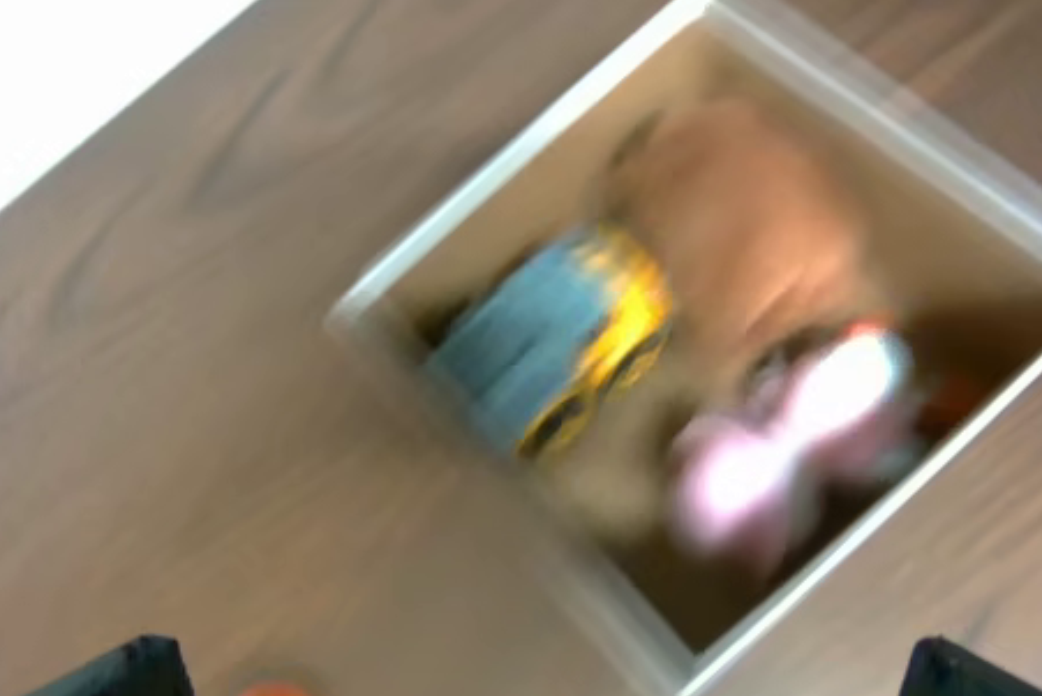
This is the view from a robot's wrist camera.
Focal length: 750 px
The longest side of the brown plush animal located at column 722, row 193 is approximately 10.0 cm.
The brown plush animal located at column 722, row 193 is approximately 7.1 cm in width.
